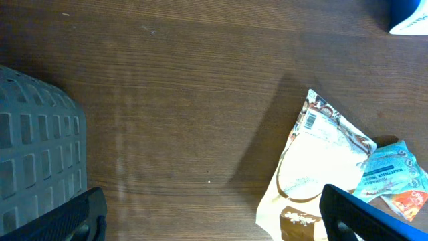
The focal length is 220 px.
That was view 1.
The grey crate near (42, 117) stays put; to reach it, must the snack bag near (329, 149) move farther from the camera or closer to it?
closer

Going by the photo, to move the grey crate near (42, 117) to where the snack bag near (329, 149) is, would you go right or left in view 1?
right

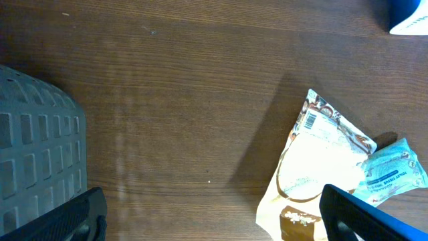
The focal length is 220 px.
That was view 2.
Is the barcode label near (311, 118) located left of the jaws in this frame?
No

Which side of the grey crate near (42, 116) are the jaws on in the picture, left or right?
right

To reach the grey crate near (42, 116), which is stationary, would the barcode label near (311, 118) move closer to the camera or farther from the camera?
closer

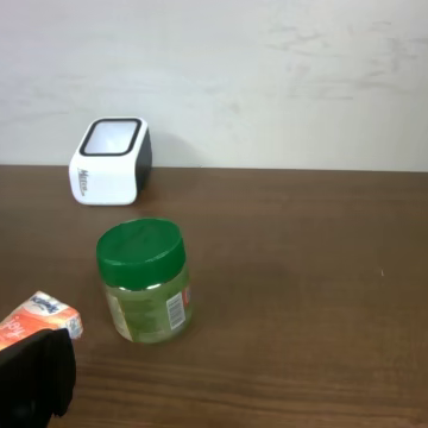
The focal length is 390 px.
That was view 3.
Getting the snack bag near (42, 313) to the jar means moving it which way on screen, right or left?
right

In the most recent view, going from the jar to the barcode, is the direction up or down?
down

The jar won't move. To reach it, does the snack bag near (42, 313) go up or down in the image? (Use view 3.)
up

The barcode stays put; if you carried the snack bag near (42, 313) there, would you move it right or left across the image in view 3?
right

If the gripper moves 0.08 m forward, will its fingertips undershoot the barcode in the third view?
Yes

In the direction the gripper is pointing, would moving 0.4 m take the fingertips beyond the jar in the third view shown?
Yes

